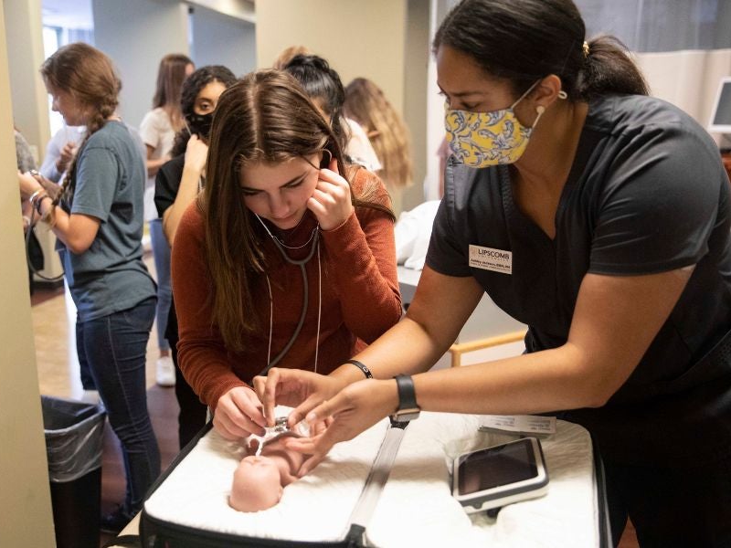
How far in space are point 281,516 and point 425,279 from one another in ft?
1.69

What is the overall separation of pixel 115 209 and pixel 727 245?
1.71 metres

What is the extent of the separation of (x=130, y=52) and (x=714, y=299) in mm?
6907

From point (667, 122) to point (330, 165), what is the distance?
23.0 inches

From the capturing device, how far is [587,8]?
427 cm

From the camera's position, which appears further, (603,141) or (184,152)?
(184,152)

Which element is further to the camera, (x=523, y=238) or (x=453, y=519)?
(x=523, y=238)

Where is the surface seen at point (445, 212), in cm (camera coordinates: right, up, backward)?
(14, 10, -118)

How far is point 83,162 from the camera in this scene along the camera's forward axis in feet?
6.63

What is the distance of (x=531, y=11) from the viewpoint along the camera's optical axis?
93 centimetres

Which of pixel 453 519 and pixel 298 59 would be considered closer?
pixel 453 519

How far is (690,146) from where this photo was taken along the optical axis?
900 mm

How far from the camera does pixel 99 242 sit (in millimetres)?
2086

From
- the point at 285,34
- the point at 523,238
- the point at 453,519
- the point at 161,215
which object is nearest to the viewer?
the point at 453,519

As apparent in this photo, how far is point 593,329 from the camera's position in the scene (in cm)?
91

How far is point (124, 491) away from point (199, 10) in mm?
6201

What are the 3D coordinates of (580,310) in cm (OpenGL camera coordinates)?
(28, -5, -92)

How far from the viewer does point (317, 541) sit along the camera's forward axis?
0.79 meters

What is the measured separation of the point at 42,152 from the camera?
16.1 ft

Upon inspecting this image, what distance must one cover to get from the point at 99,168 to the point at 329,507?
1.48 m

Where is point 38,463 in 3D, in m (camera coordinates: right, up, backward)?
(-0.82, -0.48, -1.73)

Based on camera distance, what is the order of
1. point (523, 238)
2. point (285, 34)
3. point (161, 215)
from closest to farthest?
point (523, 238), point (161, 215), point (285, 34)

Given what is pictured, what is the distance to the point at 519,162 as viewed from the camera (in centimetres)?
107
